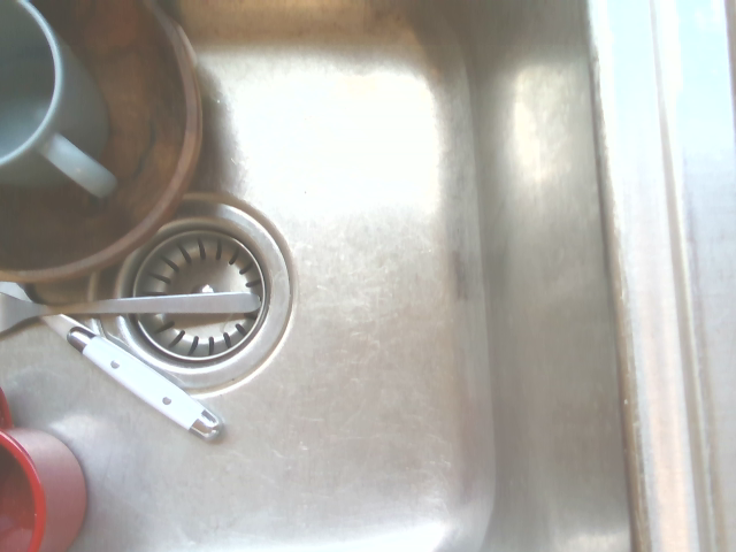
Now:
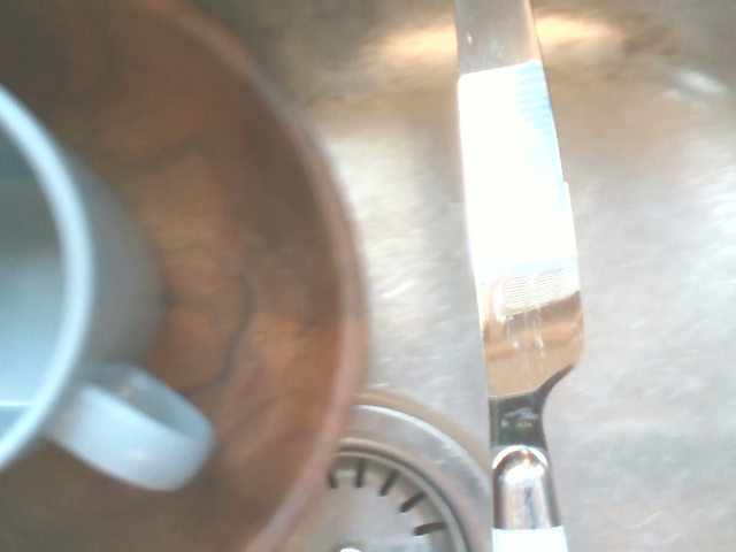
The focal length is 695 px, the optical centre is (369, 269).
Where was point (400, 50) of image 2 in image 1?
[252, 7]
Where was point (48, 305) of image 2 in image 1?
[47, 126]
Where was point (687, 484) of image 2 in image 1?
[387, 255]
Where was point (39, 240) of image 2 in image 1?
[45, 93]
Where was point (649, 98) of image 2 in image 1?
[389, 44]
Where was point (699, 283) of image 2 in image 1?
[406, 149]
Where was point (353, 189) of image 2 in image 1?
[220, 83]
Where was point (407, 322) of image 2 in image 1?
[244, 159]
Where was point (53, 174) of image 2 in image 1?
[48, 42]
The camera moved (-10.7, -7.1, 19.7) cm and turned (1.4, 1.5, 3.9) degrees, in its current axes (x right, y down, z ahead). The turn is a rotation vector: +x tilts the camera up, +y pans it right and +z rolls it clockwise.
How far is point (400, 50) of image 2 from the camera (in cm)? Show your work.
Same point in image 1: (252, 7)
Lens distortion: small
Without the rotation = (252, 7) rotated by (-1.4, -1.5, -3.9) degrees = (217, 34)
Disparity in x = 217 - 400 = -183 px
Pixels from centre = 217 - 369 = -152 px
Depth = (focal length · move right - pixels from centre · move ahead) / disparity = (695 · (-10.7) - (-152) · 19.7) / (-183) = (-7436.5 - (-2994.4)) / (-183) = -4442.1 / (-183) = 24.3 cm
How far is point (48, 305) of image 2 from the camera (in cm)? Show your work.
Same point in image 1: (47, 126)
Lens distortion: small
Without the rotation = (47, 126) rotated by (-1.4, -1.5, -3.9) degrees = (18, 165)
Disparity in y = 165 - 305 = -140 px
Pixels from centre = 165 - 269 = -104 px
Depth = (focal length · move down - pixels from centre · move ahead) / disparity = (695 · (-7.1) - (-104) · 19.7) / (-140) = (-4934.5 - (-2048.8)) / (-140) = -2885.7 / (-140) = 20.6 cm
